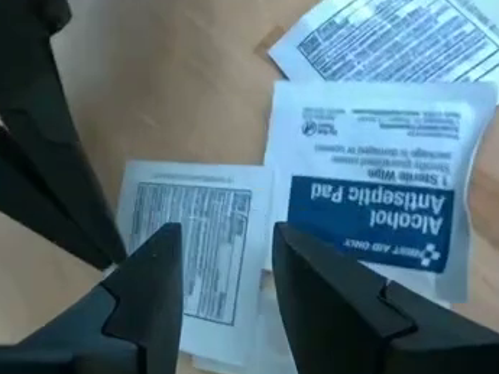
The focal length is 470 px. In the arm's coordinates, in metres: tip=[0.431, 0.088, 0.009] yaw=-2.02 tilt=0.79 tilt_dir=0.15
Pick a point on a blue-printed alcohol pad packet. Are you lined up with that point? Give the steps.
Blue-printed alcohol pad packet: at (373, 142)
Where the gripper would land if it went straight down: (262, 254)
Offset right in the image: about 0.029 m
Offset up in the image: about 0.026 m
Image right, in the arm's axes = (cos(yaw), sin(yaw)) = (cos(-2.02), sin(-2.02)) = (-0.434, -0.901)
Image up, in the arm's axes = (-sin(yaw), cos(yaw)) = (0.901, -0.434)
Move = offset right * image right + offset up * image up = 0.029 * (-0.434, -0.901) + 0.026 * (0.901, -0.434) = (0.011, -0.037) m
Target = tip + move = (0.431, 0.088) + (0.011, -0.037) = (0.442, 0.051) m
Length of the move = sqrt(0.011^2 + (-0.037)^2) = 0.039 m
Lined up (within 0.02 m)? 0.039 >= 0.02, so no
